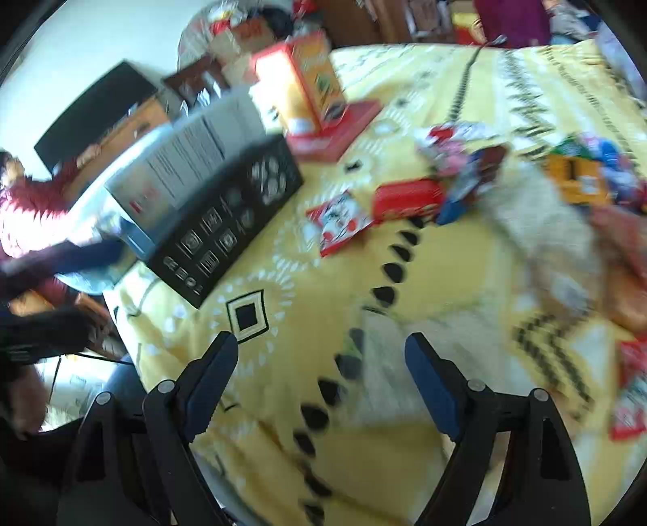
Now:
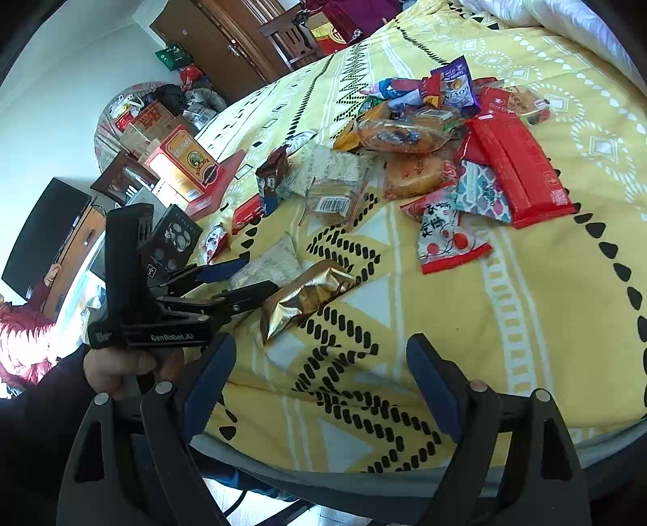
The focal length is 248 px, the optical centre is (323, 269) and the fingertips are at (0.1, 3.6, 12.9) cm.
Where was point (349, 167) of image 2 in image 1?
[577, 238]
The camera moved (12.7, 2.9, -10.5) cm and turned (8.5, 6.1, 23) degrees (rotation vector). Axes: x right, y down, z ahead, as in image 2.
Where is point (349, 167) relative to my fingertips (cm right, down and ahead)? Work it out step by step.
Same point in image 1: (577, 238)
Lens distortion: too large to triangulate
Depth ≈ 23.3 cm
Right of the camera ≈ 2.7 cm
Down from the camera ≈ -10.2 cm
Offset = (right, down, depth) − fingertips = (2.7, -10.2, 23.3) − (0.1, 3.6, 12.9) = (2.6, -13.8, 10.4) cm
Between the fingers? no
